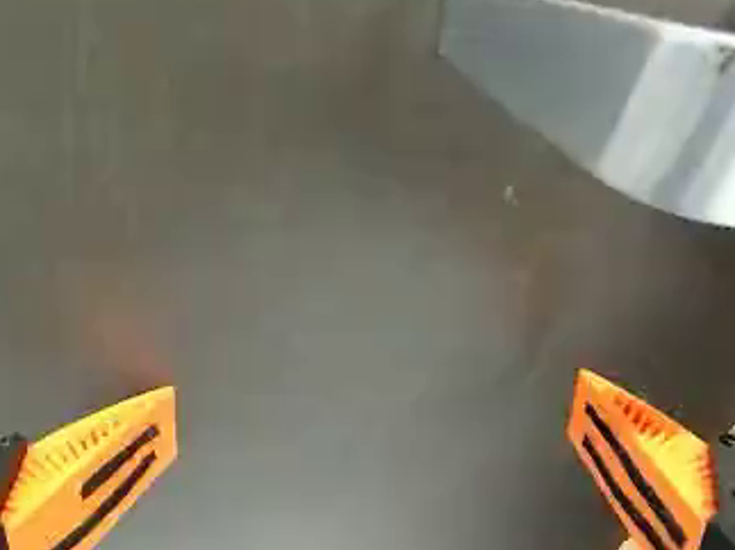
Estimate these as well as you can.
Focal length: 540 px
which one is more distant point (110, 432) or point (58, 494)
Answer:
point (110, 432)
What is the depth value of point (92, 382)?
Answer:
~16 cm
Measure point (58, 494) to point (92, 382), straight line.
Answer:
~4 cm
